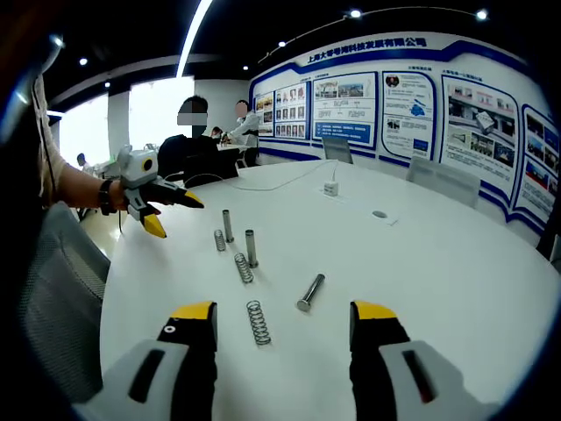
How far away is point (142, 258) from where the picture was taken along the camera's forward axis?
0.834ft

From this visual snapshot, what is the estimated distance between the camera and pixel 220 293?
211 mm

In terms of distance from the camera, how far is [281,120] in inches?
132.77

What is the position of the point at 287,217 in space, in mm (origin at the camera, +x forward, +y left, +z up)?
(410, -8, -1)

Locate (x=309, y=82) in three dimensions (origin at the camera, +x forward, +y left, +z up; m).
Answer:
(2.459, -0.426, 2.235)

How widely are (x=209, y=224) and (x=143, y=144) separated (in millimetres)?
4451

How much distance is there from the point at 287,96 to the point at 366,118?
179.2 cm

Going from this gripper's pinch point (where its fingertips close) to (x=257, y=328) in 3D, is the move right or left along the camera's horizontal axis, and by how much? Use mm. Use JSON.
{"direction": "left", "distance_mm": 32}

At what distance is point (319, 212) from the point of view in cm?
43.4

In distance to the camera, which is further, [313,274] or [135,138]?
[135,138]

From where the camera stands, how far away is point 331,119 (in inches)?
94.42

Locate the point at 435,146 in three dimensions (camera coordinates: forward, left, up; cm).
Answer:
(133.0, -156.0, 73.1)

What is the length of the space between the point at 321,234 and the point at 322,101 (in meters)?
2.804

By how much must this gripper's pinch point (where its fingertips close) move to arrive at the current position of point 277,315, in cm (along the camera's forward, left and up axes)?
(6.2, 1.2, -4.9)

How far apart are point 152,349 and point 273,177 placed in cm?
70.9

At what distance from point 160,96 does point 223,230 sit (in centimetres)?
458.8

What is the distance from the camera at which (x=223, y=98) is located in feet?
12.475

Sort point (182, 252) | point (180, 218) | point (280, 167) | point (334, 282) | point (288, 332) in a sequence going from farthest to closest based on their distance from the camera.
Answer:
point (280, 167), point (180, 218), point (182, 252), point (334, 282), point (288, 332)

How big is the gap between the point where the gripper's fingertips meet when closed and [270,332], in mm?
74

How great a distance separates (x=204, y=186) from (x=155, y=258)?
0.423 meters

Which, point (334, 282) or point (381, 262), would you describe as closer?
point (334, 282)

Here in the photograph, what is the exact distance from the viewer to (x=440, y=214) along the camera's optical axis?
1.453 feet

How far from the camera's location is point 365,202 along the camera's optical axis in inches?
19.80

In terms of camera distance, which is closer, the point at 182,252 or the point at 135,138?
the point at 182,252

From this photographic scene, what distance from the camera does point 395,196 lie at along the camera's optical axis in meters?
0.570

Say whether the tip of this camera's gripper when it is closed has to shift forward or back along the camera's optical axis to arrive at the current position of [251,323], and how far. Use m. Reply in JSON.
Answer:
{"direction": "forward", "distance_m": 0.050}

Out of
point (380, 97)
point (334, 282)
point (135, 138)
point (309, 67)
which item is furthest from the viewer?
point (135, 138)
